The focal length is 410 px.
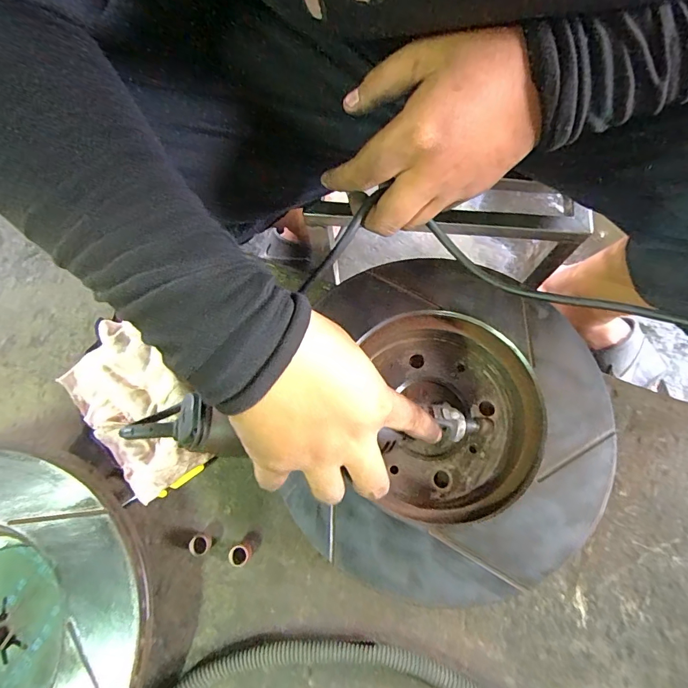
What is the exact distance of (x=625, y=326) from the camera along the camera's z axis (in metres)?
0.523

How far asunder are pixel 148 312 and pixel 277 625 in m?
0.261

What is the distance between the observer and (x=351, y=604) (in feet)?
1.005

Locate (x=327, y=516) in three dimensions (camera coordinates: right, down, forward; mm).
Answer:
(-12, 122, 286)

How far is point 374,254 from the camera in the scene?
663 mm

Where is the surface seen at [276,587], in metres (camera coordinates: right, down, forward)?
(-0.052, 0.188, 0.313)

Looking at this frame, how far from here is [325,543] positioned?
0.281 metres

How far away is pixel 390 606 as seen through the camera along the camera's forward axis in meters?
0.305

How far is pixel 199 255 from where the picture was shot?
0.589ft

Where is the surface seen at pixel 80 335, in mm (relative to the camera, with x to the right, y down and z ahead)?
(-248, -8, 382)

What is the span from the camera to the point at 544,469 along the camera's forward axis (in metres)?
0.289

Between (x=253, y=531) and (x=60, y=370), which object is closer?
(x=253, y=531)

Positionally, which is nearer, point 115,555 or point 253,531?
point 115,555

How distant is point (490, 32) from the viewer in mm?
195

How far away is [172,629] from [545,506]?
292 mm

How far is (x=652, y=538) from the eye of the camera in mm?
314

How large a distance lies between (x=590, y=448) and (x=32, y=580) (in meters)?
0.433

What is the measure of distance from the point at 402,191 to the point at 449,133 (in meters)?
0.038

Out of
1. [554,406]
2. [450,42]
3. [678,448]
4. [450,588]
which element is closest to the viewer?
[450,42]

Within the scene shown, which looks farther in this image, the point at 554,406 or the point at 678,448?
the point at 678,448

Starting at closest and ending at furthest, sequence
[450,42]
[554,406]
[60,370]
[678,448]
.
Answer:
[450,42], [554,406], [678,448], [60,370]

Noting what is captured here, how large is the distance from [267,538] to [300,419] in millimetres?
173

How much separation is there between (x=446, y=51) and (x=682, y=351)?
0.609 meters
